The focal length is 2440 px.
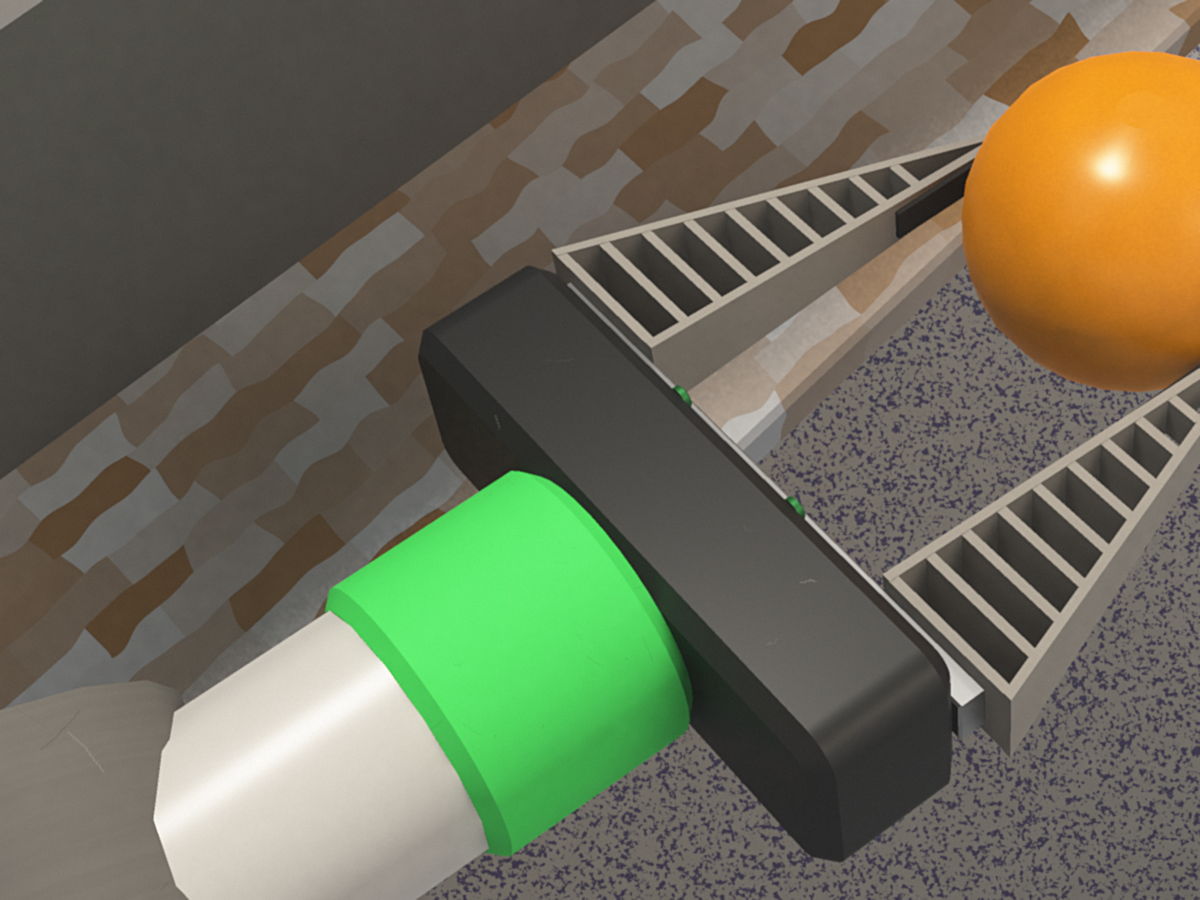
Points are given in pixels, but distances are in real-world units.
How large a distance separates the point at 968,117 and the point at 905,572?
8.16 inches

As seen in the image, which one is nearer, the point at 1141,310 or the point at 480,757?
the point at 480,757

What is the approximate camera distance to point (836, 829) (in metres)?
0.421

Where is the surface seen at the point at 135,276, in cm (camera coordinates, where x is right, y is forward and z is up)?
(-10.3, 54.2, 3.9)

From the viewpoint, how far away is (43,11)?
432mm

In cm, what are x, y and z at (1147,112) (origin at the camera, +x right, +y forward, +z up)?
(10.3, 45.8, 6.3)

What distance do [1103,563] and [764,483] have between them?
6.2cm

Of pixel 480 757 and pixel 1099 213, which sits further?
pixel 1099 213

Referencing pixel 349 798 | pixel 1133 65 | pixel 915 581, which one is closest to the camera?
pixel 349 798

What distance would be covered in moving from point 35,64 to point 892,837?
864 millimetres

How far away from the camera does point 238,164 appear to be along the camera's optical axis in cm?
53.3

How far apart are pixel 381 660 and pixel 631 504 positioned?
2.13 inches

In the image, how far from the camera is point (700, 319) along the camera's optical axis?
0.478m

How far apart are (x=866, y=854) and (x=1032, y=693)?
32.13 inches

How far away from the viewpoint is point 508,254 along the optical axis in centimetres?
59.8

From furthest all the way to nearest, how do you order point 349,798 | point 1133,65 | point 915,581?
point 1133,65 → point 915,581 → point 349,798

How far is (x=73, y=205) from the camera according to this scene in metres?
0.496

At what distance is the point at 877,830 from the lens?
0.430m

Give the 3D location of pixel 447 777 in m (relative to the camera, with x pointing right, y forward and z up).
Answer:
(-0.026, 0.416, -0.056)

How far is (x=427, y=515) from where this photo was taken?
0.578 metres

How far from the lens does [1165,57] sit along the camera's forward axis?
473mm

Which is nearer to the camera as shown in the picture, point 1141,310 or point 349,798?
point 349,798

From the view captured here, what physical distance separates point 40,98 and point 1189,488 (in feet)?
3.060
